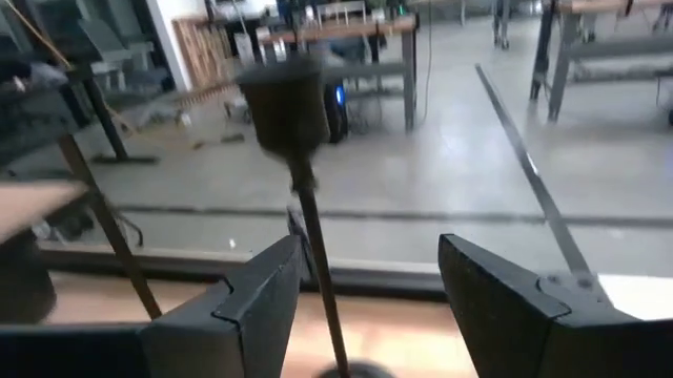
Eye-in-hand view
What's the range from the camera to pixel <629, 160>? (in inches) It's 81.8 inches away.
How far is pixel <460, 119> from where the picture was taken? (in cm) Estimated at 295.9 centimeters.
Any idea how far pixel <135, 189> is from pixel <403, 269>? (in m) Around 2.684 meters, point to point.
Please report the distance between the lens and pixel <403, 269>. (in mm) Roughly 295 millimeters.
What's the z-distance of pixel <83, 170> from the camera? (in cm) About 19.0 centimeters from the camera.
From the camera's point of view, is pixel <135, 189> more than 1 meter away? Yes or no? Yes
